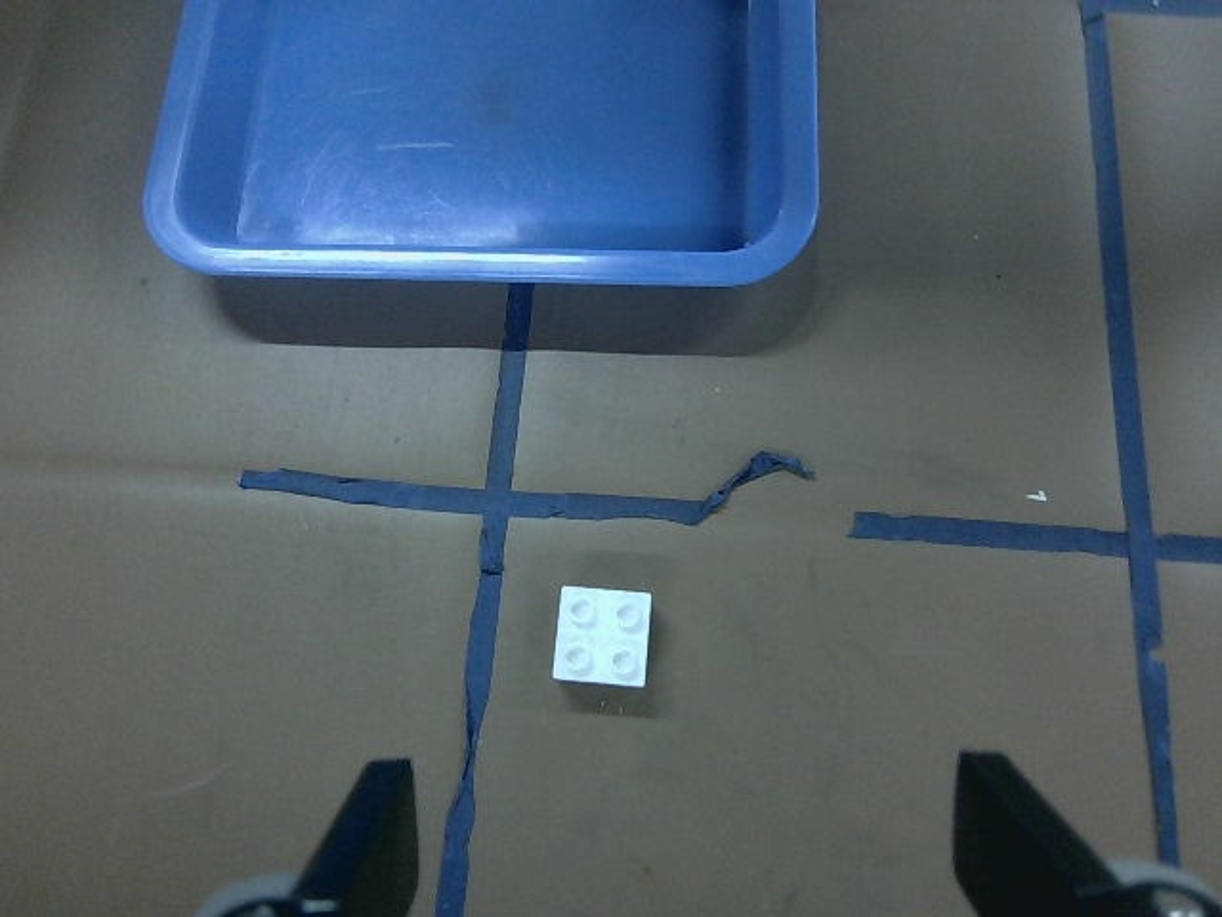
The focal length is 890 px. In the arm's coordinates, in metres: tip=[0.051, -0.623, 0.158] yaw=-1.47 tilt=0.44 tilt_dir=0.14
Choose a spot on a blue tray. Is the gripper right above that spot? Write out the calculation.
Blue tray: at (587, 142)
Spot straight below the gripper: (663, 769)
Gap right in the image ≈ -0.024 m
Gap up in the image ≈ 0.253 m
Image right, in the arm's axes = (cos(yaw), sin(yaw)) = (cos(-1.47), sin(-1.47)) = (0.101, -0.995)
Image up, in the arm's axes = (-sin(yaw), cos(yaw)) = (0.995, 0.101)
Move = gap right × image right + gap up × image up = -0.024 × (0.101, -0.995) + 0.253 × (0.995, 0.101) = (0.249, 0.049) m
Goal = tip + move = (0.051, -0.623) + (0.249, 0.049) = (0.300, -0.574) m
Distance to move = √(0.249² + 0.049²) = 0.254 m
Lined up (within 0.02 m)? 0.254 ≥ 0.02, so no
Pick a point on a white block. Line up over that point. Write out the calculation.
White block: at (604, 621)
Spot straight below the gripper: (663, 769)
Gap right in the image ≈ -0.019 m
Gap up in the image ≈ 0.048 m
Image right, in the arm's axes = (cos(yaw), sin(yaw)) = (cos(-1.47), sin(-1.47)) = (0.101, -0.995)
Image up, in the arm's axes = (-sin(yaw), cos(yaw)) = (0.995, 0.101)
Move = gap right × image right + gap up × image up = -0.019 × (0.101, -0.995) + 0.048 × (0.995, 0.101) = (0.046, 0.024) m
Goal = tip + move = (0.051, -0.623) + (0.046, 0.024) = (0.097, -0.599) m
Distance to move = √(0.046² + 0.024²) = 0.052 m
Lined up already (within 0.02 m)? 0.052 ≥ 0.02, so no
